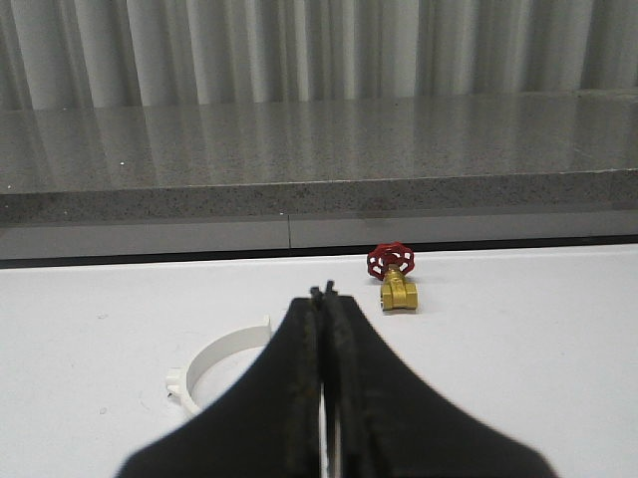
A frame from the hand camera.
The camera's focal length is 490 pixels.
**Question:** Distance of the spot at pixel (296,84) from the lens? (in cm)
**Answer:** 114.9 cm.

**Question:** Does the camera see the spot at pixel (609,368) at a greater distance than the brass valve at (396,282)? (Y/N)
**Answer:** N.

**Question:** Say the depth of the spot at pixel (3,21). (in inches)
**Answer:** 44.0 in.

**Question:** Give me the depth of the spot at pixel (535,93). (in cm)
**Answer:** 111.7 cm.

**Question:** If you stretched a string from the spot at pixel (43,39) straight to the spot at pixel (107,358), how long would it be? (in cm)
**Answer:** 96.5 cm.

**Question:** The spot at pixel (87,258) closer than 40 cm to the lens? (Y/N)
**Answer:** N.

